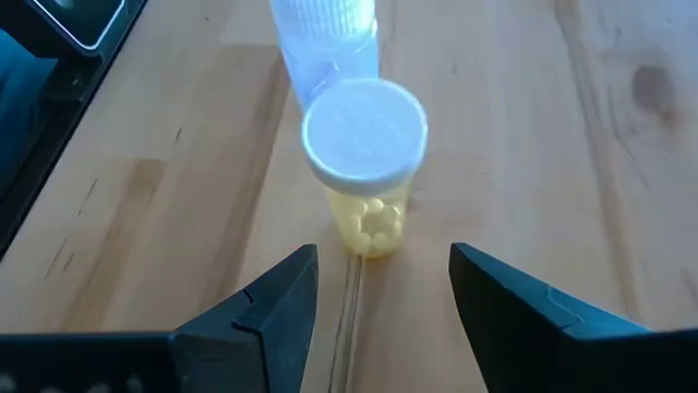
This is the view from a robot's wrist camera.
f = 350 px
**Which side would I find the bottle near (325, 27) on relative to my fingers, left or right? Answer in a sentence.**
Measured against the claw, the bottle near (325, 27) lies left.

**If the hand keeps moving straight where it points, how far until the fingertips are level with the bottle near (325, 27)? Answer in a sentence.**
Projected onto the approach axis, the distance from the fingertips to the bottle near (325, 27) comes to 1.9 cm.

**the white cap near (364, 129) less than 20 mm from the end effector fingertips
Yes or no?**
No.

